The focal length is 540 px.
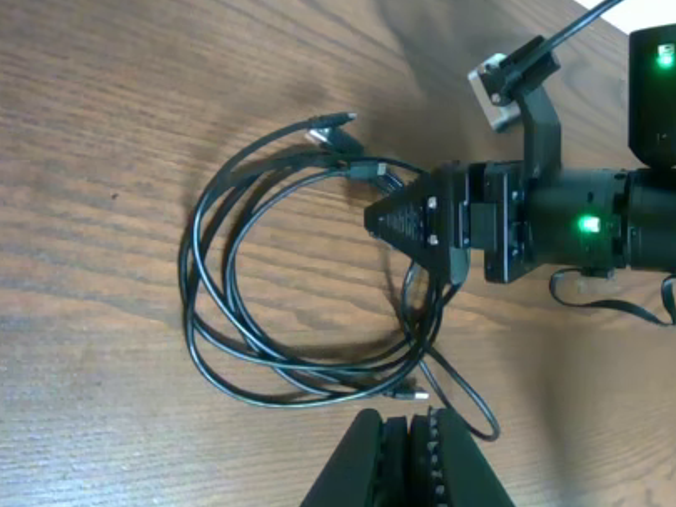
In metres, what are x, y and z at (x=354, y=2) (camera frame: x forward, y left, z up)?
(0.399, -0.013, 0.186)

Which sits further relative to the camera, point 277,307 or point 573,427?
point 573,427

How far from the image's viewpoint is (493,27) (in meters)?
0.480

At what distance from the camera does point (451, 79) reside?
1.466ft

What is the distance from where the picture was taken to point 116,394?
0.303 metres

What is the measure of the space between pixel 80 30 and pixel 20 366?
175 millimetres

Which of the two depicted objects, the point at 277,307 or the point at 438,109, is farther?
the point at 438,109

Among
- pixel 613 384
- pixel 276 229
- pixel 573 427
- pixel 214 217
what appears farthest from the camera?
pixel 613 384

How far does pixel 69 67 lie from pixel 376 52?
0.678 ft

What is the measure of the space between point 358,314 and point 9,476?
0.210 metres

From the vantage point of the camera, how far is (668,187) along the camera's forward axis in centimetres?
24.8

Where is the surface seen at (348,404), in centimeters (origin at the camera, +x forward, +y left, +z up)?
(37.6, -0.8, -10.4)

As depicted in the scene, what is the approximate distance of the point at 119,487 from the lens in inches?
11.84

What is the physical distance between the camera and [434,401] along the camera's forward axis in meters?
0.416

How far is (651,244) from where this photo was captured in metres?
0.253

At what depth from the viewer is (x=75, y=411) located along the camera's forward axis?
293 millimetres

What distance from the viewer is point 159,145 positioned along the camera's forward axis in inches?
12.68

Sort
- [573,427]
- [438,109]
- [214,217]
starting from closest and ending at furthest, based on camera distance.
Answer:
[214,217], [438,109], [573,427]

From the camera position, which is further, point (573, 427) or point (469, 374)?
point (573, 427)

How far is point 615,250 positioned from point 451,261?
0.285ft

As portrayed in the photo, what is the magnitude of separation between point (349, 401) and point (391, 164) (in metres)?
0.172

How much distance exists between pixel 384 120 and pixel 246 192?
0.126 metres

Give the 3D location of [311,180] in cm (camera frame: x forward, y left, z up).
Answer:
(36.7, 1.7, 4.9)
